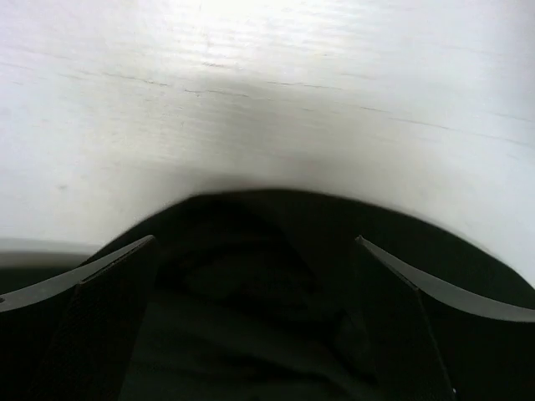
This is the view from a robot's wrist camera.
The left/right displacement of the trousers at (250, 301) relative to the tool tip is 0.7 centimetres to the left.
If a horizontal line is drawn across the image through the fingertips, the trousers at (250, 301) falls below it.
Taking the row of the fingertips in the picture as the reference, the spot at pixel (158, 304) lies below it.
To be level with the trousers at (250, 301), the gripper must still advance 1.7 centimetres.
